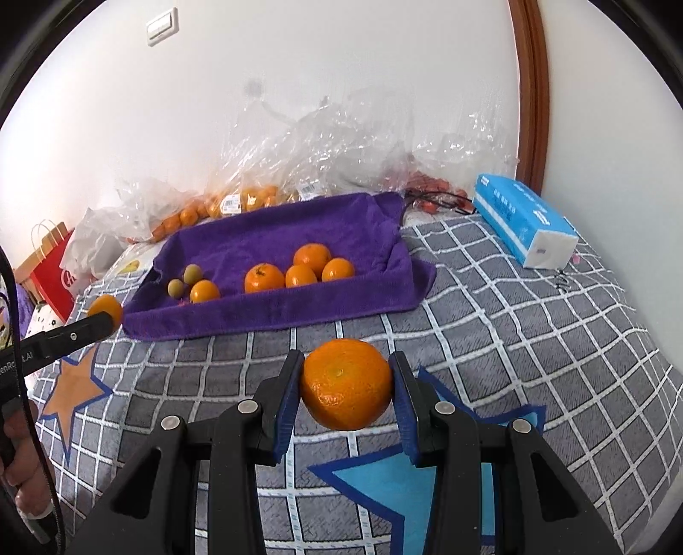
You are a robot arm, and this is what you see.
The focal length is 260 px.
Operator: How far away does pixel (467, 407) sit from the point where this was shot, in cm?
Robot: 15.8 cm
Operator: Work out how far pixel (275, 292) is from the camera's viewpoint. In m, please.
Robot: 0.226 m
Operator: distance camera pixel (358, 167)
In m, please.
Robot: 0.380 m
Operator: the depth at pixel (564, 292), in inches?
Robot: 8.6 in
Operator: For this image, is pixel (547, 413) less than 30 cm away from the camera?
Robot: yes
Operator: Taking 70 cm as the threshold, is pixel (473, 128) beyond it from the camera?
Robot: no
